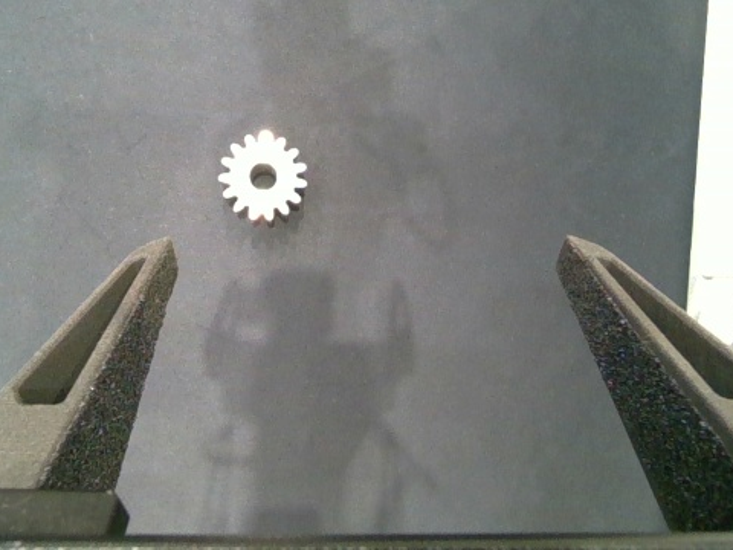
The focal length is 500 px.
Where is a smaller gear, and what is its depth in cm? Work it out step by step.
Position in the image: (261, 181)
Edge pixels: (230, 146), (289, 204)
Size in pixels = √((289 - 230)² + (204 - 146)²) = 83 px
True size ≈ 4.8 cm
Depth = focal length × true size / size in pixels = 500 × 4.8 / 83 = 28.9 cm
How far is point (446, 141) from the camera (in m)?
0.324
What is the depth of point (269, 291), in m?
0.314
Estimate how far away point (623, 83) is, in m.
0.335
